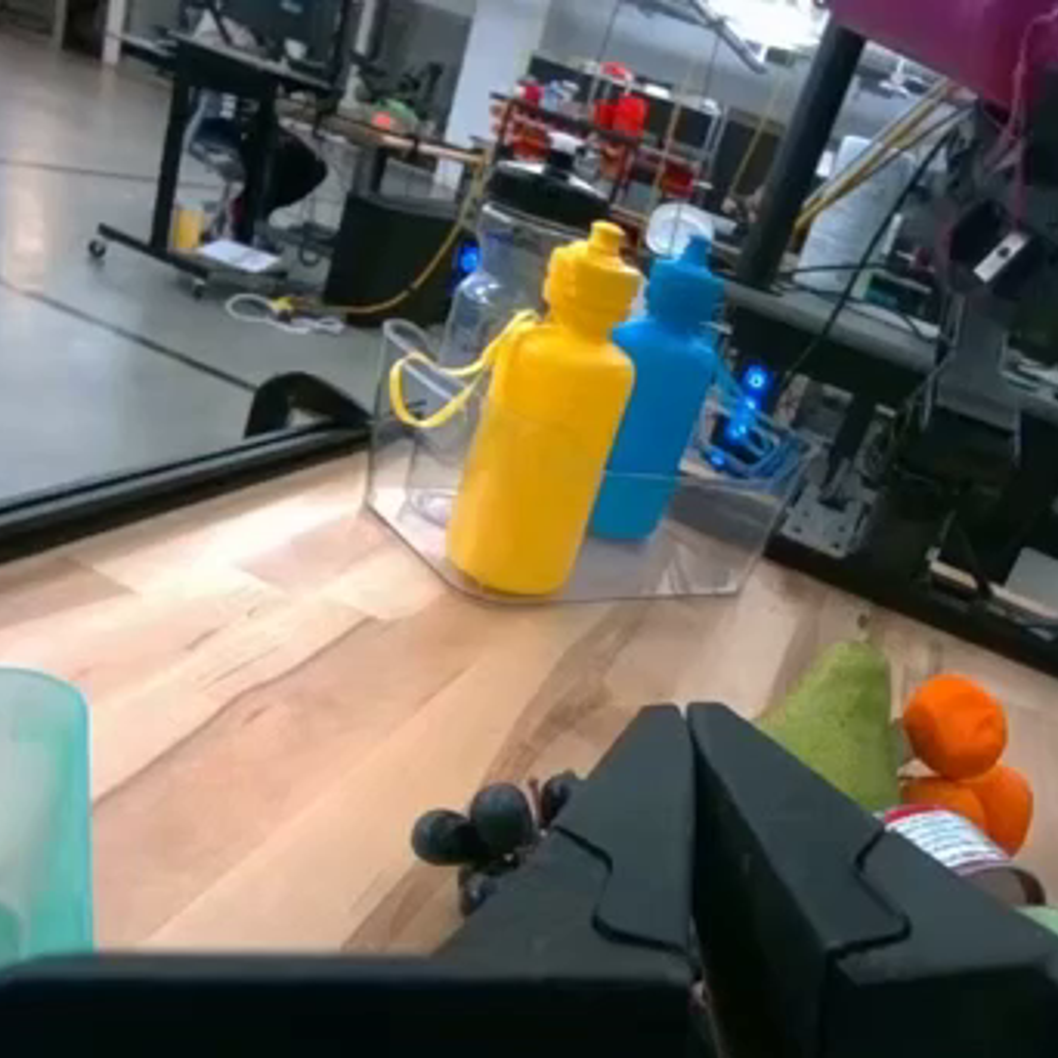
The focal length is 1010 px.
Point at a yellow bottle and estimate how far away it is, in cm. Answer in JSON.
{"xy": [564, 372], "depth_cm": 47.7}
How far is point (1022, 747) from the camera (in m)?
0.578
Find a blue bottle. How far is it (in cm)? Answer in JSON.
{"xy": [666, 341], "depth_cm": 59.1}
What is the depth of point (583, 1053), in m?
0.036
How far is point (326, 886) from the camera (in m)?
0.309
